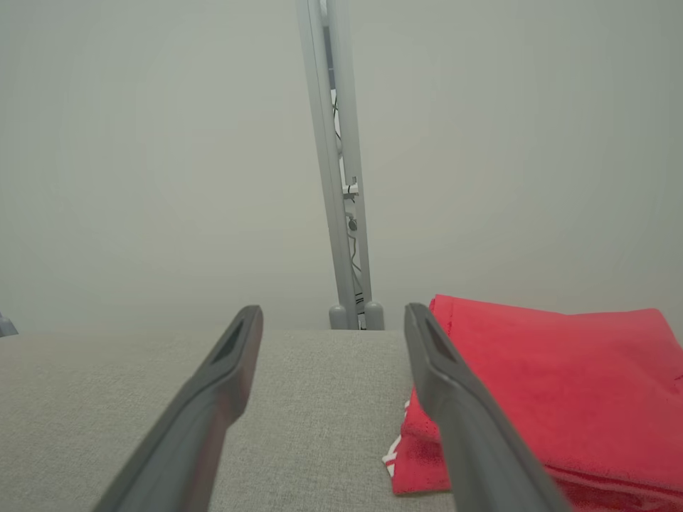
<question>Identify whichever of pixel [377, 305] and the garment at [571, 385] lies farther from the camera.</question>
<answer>pixel [377, 305]</answer>
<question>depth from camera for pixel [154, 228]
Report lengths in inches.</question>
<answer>28.2 in</answer>
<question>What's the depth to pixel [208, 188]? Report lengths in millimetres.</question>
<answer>664 mm</answer>
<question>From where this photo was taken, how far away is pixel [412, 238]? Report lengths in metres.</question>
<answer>0.651 m</answer>
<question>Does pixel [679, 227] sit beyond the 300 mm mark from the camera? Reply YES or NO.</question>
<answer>YES</answer>
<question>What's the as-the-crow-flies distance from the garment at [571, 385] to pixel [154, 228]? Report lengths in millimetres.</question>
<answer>741 mm</answer>
